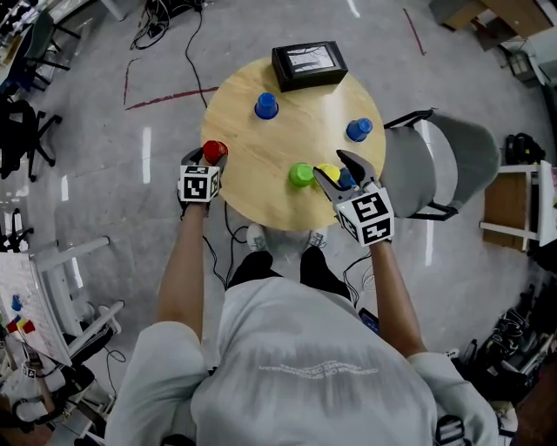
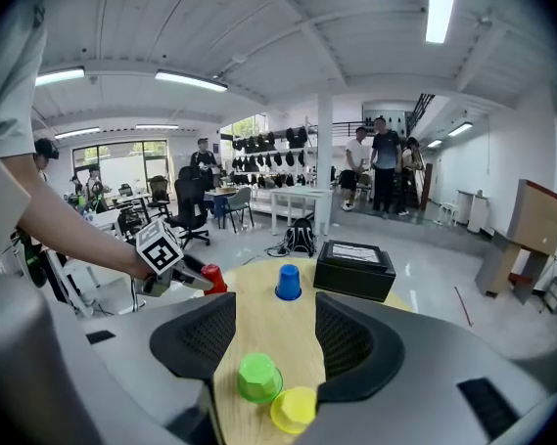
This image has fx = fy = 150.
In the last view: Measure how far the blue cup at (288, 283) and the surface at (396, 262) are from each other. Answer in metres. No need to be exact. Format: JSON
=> {"value_m": 2.0}
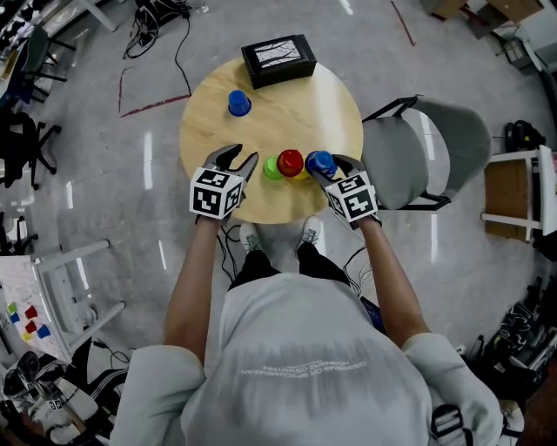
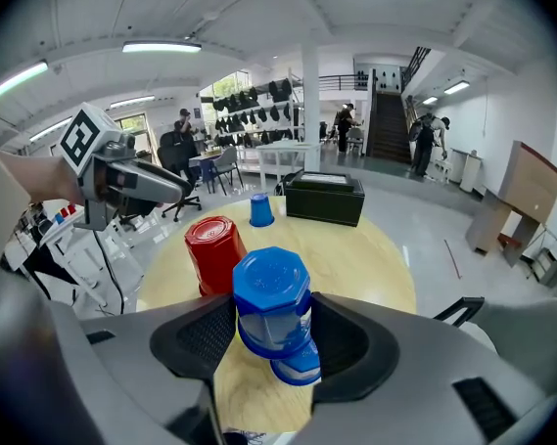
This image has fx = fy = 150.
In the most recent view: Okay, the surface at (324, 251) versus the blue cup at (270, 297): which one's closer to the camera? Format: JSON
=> {"value": "blue cup at (270, 297)"}
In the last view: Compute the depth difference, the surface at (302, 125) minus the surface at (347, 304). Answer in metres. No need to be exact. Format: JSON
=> {"value_m": 2.4}
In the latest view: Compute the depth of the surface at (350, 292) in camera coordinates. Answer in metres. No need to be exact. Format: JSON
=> {"value_m": 0.2}
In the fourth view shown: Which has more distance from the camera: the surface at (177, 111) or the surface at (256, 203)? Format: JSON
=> {"value": "surface at (177, 111)"}
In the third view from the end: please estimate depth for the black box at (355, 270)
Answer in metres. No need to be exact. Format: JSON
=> {"value_m": 0.3}
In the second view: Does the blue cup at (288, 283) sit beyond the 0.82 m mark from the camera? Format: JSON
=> {"value": false}
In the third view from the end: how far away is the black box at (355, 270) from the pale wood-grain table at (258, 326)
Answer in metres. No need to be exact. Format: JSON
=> {"value_m": 0.3}
